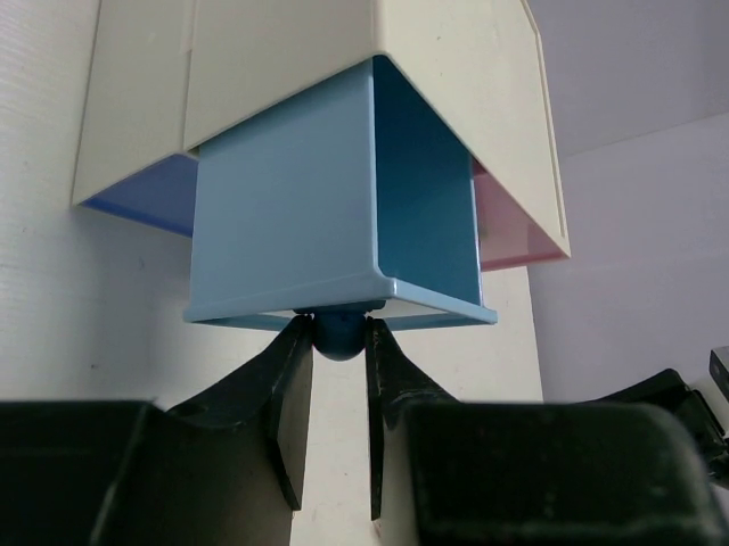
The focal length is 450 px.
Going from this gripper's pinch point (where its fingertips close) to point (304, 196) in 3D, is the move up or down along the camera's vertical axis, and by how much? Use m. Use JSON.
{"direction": "up", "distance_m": 0.038}

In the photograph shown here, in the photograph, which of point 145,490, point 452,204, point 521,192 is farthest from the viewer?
point 521,192

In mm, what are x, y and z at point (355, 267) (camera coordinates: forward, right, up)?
(104, 0, 2)

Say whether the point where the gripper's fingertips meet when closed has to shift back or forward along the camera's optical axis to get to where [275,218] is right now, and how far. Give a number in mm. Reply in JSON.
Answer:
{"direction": "back", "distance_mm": 28}

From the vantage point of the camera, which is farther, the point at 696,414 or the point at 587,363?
the point at 587,363

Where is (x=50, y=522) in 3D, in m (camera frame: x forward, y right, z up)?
(0.031, -0.022, -0.017)

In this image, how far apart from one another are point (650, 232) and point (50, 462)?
3.141 feet

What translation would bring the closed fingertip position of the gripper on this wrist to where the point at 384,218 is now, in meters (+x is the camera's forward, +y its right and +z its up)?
(0.030, 0.017, 0.040)

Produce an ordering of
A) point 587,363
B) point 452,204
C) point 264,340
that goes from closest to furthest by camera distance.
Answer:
point 452,204 → point 264,340 → point 587,363

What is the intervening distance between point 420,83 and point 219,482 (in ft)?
0.36

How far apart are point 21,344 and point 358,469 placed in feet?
0.78

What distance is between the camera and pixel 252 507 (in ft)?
0.24

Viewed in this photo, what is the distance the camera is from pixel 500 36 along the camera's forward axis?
21.6cm

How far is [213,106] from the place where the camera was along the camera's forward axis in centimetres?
14.3

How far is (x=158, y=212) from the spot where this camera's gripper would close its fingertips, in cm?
11.4

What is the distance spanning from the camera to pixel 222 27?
0.15m

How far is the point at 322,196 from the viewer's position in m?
0.11

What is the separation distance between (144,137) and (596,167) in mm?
917

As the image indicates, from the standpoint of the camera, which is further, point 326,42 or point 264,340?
point 264,340

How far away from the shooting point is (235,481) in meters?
0.06

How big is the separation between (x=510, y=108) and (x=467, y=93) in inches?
2.53

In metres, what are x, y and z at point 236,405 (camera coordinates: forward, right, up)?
(0.076, -0.020, -0.022)

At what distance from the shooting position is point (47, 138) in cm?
18.9

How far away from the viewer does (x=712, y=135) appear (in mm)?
777

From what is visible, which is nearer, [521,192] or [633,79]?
[521,192]

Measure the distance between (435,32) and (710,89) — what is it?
32.60 inches

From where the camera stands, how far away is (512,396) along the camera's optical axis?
0.67 m
